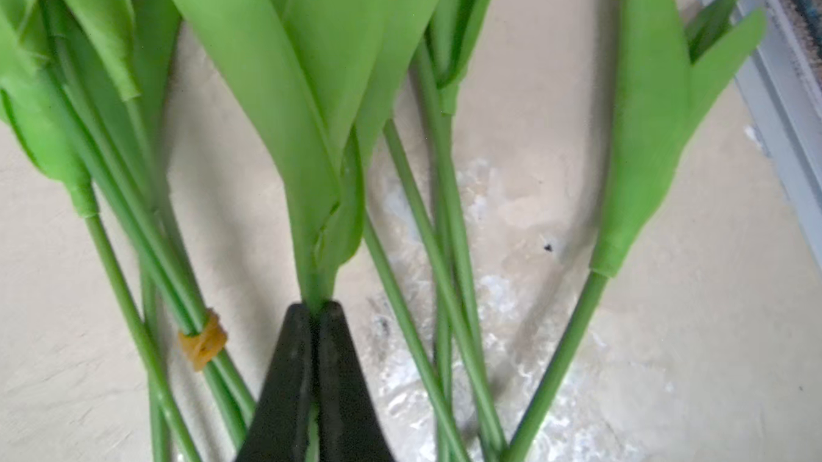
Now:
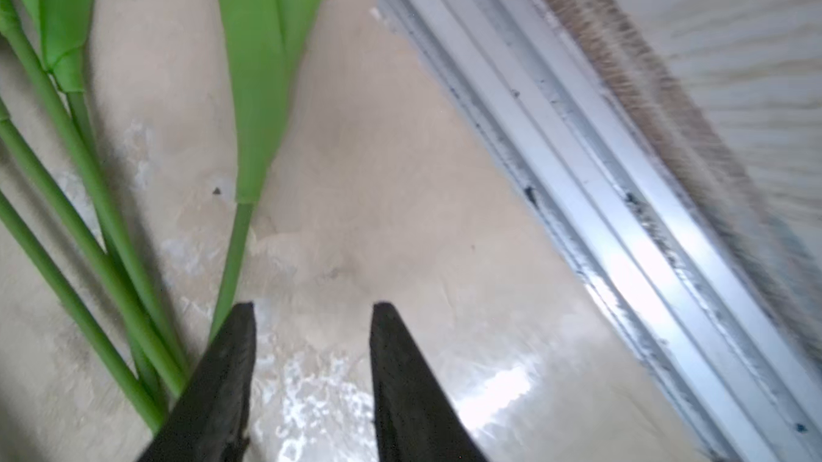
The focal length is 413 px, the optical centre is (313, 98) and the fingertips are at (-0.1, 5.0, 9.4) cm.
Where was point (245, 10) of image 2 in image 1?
[652, 98]
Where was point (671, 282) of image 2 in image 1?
out of view
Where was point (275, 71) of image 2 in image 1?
[668, 164]
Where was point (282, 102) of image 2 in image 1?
[668, 195]
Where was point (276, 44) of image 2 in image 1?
[677, 139]
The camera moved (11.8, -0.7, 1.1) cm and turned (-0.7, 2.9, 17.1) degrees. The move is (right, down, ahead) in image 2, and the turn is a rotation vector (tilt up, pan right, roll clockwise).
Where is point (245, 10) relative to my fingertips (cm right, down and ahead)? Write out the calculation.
Match in image 1: (652, 98)
Lens distortion: small
With the camera's turn undone = (652, 98) rotated by (0.7, -2.9, -17.1) degrees = (604, 0)
Parallax in x = 604 − 245 = 359 px
Pixels from centre = 604 − 313 = 291 px
Depth = (focal length × move right − pixels from centre × move ahead) ÷ parallax = (413 × 11.8 − 291 × 1.1) ÷ 359 = (4873.4 − 320.1) ÷ 359 = 4553.3 ÷ 359 = 12.7 cm
Right of the camera = (x − centre x) × depth ÷ focal length = (245 − 313) × 12.7 ÷ 413 = -2.1 cm
Down from the camera = (y − centre y) × depth ÷ focal length = (10 − 98) × 12.7 ÷ 413 = -2.7 cm
Offset = (right, down, depth) − fingertips = (-2.1, -2.7, 12.7) − (-0.1, 5.0, 9.4) = (-2.0, -7.7, 3.3) cm
Would the fingertips close on that exact spot? no
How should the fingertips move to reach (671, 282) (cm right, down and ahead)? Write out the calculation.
Match in image 1: out of view, so can't triangulate
Depth by eye ≈ 14.5 cm
Right of the camera ≈ 12.6 cm
Down from the camera ≈ 6.1 cm
Offset = (right, down, depth) − fingertips = (12.6, 6.1, 14.5) − (-0.1, 5.0, 9.4) = (12.7, 1.1, 5.1) cm
Would the fingertips close on that exact spot? no
